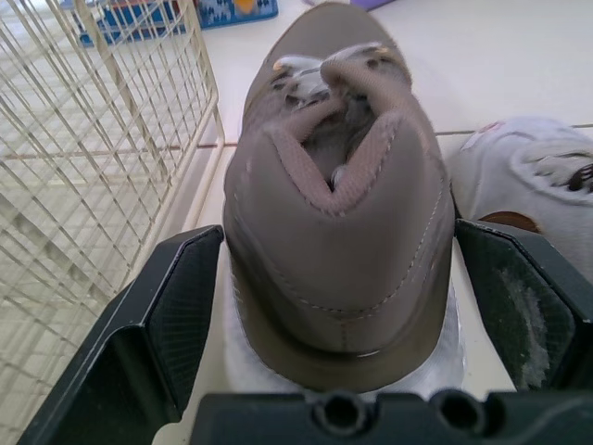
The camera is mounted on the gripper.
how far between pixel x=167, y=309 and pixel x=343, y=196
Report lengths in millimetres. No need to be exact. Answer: Approximately 39 millimetres
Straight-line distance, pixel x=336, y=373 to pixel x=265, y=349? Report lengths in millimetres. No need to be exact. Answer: Approximately 20 millimetres
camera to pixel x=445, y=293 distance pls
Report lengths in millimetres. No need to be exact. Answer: Approximately 92 millimetres
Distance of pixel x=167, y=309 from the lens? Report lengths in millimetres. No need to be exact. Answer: Approximately 67 millimetres
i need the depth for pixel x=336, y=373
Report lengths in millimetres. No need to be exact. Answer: Approximately 79 millimetres
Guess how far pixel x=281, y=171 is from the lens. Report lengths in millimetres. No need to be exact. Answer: Approximately 73 millimetres
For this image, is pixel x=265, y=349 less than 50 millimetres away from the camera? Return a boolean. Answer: False
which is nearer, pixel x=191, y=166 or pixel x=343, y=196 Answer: Pixel x=343, y=196
